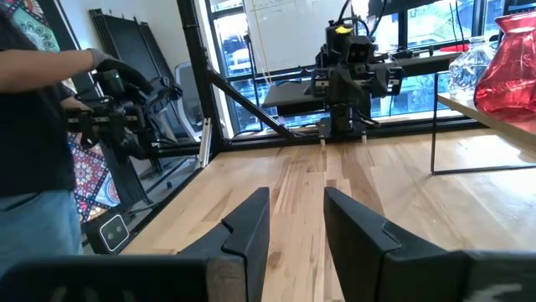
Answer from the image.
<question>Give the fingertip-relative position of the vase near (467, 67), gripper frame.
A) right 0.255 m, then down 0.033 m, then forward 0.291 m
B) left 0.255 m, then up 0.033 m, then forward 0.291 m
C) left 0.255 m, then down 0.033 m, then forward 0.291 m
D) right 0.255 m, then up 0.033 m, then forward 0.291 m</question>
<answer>D)</answer>
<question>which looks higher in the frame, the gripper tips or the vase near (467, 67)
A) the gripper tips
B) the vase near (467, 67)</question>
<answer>B)</answer>
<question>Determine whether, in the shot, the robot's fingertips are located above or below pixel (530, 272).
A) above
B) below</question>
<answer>A)</answer>
